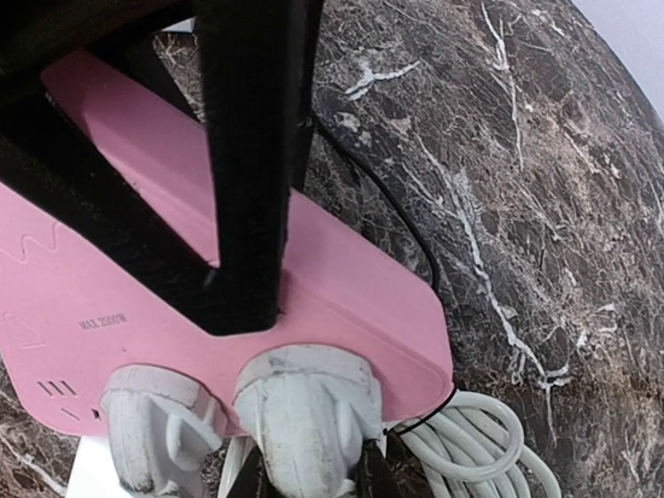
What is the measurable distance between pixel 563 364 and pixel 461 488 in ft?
0.43

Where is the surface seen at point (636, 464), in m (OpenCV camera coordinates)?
(0.263, 0.182, 0.254)

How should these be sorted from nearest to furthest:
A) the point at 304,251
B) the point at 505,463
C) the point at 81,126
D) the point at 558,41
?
the point at 81,126, the point at 304,251, the point at 505,463, the point at 558,41

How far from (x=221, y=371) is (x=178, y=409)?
0.01m

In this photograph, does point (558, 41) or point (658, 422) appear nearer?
point (658, 422)

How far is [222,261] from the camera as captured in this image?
6.5 centimetres

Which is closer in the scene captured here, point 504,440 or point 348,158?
point 504,440

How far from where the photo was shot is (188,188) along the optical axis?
6.8 centimetres

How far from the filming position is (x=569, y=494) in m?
0.23

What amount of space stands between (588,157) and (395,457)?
0.29 m

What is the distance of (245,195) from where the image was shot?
5.6 centimetres

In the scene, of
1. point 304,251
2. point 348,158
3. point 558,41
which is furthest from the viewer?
point 558,41

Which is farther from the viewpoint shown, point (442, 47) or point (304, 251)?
point (442, 47)

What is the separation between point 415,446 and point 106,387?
136 mm

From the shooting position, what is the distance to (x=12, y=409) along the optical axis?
15.7 centimetres

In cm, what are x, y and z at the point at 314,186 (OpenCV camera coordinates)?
(-1.0, -3.5, 22.9)

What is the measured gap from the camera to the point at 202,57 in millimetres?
40

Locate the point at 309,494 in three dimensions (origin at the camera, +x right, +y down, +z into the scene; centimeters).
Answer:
(-0.4, 4.8, 7.1)

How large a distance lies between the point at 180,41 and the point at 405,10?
0.17 meters

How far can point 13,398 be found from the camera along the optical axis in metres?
0.16

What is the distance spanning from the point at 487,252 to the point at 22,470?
0.982 feet

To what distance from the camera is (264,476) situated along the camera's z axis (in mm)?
76

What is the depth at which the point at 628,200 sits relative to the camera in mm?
310
